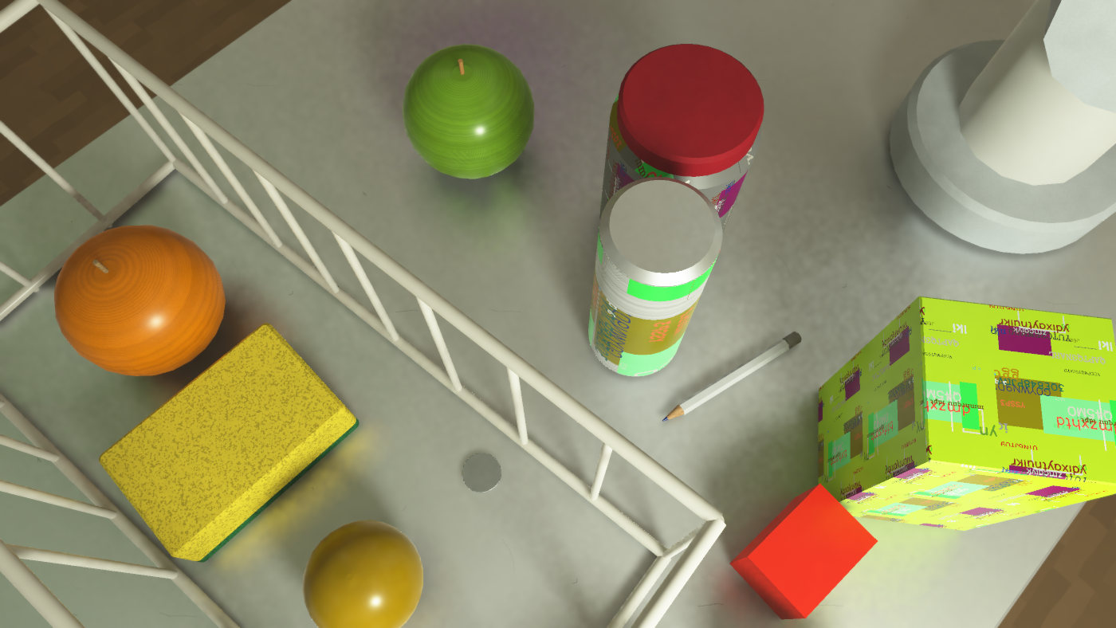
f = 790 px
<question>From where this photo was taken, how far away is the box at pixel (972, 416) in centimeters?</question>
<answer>30.3</answer>
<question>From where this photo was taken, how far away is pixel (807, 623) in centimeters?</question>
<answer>40.1</answer>
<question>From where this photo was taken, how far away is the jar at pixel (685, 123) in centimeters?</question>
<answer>37.0</answer>
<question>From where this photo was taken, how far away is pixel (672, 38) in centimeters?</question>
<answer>54.0</answer>
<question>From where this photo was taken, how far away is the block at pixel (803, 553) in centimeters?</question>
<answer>37.3</answer>
